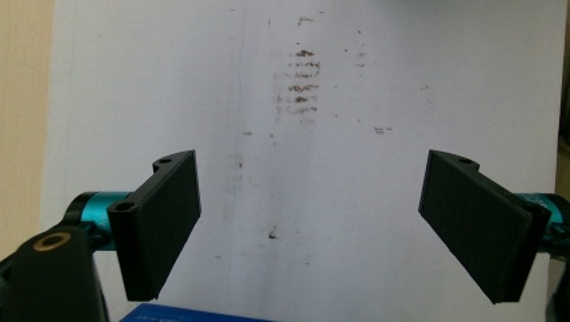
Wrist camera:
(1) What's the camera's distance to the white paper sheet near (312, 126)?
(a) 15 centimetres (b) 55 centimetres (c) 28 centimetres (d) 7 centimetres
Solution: c
